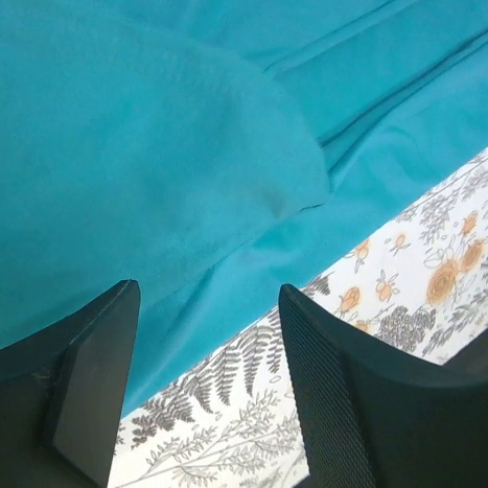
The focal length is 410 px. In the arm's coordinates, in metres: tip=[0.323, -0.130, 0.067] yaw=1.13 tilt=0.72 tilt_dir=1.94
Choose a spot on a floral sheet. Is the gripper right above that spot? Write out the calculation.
Floral sheet: at (464, 253)
Going straight down, the gripper lands at: (158, 252)
Error right in the picture ≈ 0.290 m
Error up in the picture ≈ -0.068 m
Picture right, in the arm's axes = (cos(yaw), sin(yaw)) = (cos(1.13), sin(1.13)) = (0.427, 0.904)
Picture up, in the arm's axes = (-sin(yaw), cos(yaw)) = (-0.904, 0.427)
Move = error right × picture right + error up × picture up = 0.290 × (0.427, 0.904) + (-0.068) × (-0.904, 0.427) = (0.185, 0.233) m
Goal = tip + move = (0.323, -0.130) + (0.185, 0.233) = (0.508, 0.103) m
Distance to move = √(0.185² + 0.233²) = 0.298 m
Lined up (within 0.02 m)? 0.298 ≥ 0.02, so no
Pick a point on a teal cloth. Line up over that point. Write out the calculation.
Teal cloth: at (200, 142)
Going straight down, the gripper lands at: (158, 252)
Error right in the picture ≈ 0.024 m
Error up in the picture ≈ 0.046 m
Picture right, in the arm's axes = (cos(yaw), sin(yaw)) = (cos(1.13), sin(1.13)) = (0.427, 0.904)
Picture up, in the arm's axes = (-sin(yaw), cos(yaw)) = (-0.904, 0.427)
Move = error right × picture right + error up × picture up = 0.024 × (0.427, 0.904) + 0.046 × (-0.904, 0.427) = (-0.031, 0.041) m
Goal = tip + move = (0.323, -0.130) + (-0.031, 0.041) = (0.292, -0.089) m
Distance to move = √((-0.031)² + 0.041²) = 0.051 m
Lined up before moving (within 0.02 m)? 0.051 ≥ 0.02, so no
